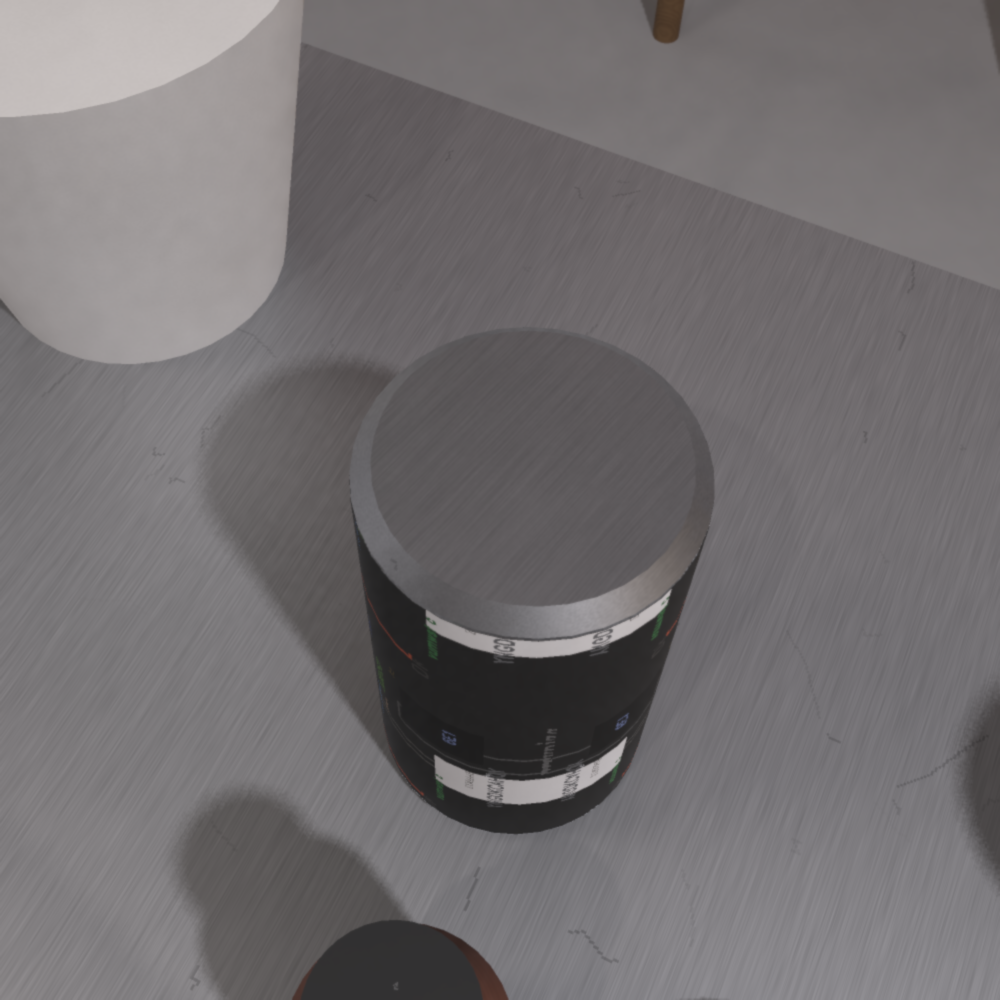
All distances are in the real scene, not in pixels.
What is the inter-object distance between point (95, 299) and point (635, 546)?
0.20 meters

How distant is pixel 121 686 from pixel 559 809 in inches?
4.70

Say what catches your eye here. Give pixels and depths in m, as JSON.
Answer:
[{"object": "can", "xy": [525, 567], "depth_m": 0.222}]

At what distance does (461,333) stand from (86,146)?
136 millimetres

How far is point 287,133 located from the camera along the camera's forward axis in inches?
14.03

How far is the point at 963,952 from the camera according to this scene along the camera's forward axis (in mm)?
310

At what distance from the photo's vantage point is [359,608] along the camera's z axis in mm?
352

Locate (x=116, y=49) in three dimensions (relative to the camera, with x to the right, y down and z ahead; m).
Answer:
(-0.086, -0.101, 0.295)

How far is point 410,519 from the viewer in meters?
0.23

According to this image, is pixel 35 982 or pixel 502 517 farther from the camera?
pixel 35 982

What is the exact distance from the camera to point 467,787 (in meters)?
0.29

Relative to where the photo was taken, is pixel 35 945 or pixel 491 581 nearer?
pixel 491 581

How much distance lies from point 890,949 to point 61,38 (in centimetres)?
28.5

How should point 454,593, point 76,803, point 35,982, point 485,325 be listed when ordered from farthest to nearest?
point 485,325
point 76,803
point 35,982
point 454,593

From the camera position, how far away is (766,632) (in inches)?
13.84

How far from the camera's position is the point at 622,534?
8.89 inches

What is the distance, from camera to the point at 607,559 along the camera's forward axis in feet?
0.73

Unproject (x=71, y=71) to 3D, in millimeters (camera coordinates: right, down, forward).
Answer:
(-95, -95, 291)
